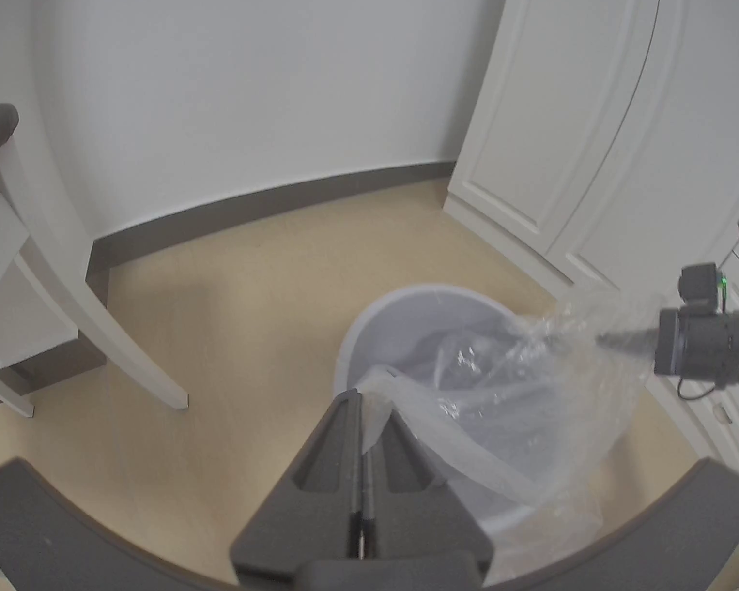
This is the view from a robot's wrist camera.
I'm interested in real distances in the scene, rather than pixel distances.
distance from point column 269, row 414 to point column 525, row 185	0.83 m
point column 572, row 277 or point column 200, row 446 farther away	point column 572, row 277
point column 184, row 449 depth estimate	0.30 m
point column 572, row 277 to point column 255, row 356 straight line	0.82 m
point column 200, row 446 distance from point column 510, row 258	0.92 m
